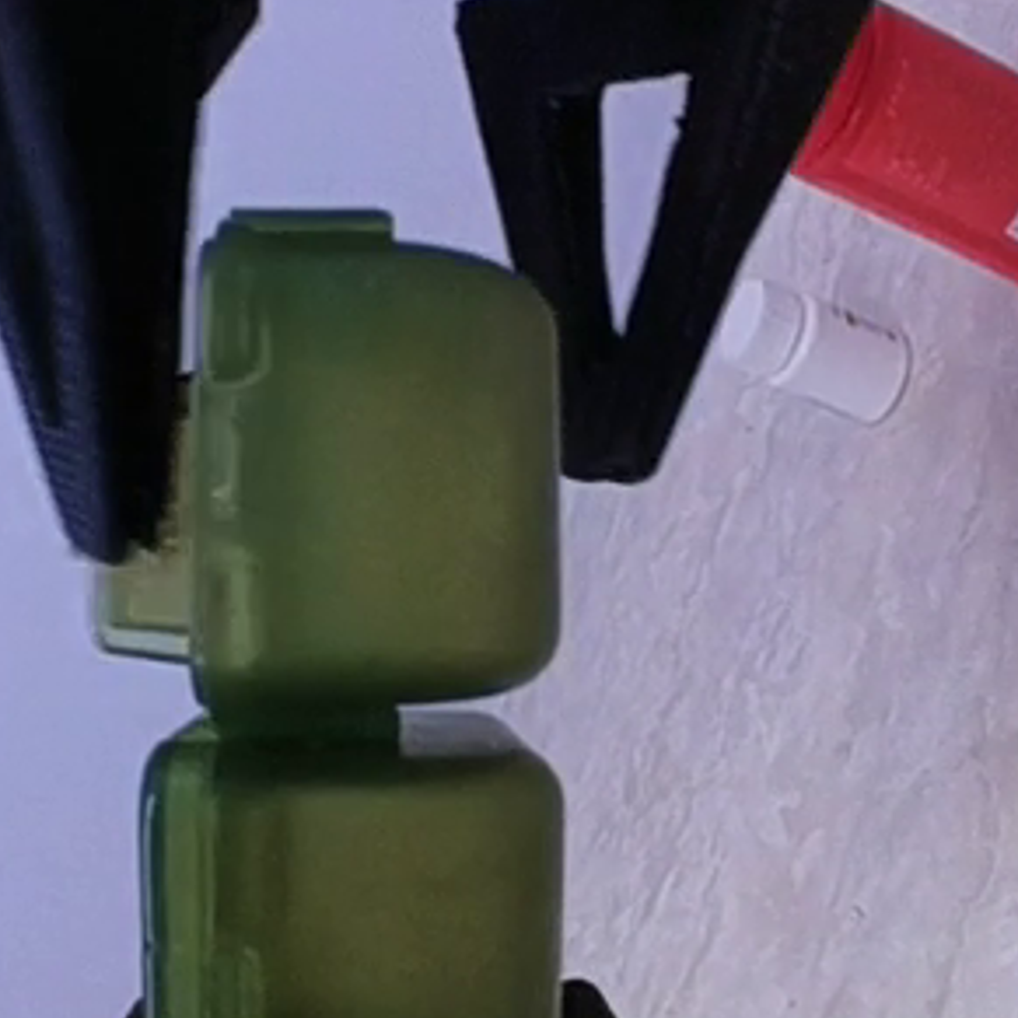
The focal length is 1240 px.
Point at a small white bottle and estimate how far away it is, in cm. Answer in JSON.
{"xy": [781, 337], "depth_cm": 37.2}
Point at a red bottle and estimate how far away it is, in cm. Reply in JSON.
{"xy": [928, 138], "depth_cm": 27.4}
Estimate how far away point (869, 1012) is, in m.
0.275
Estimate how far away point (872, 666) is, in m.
0.341
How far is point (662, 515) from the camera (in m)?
0.554
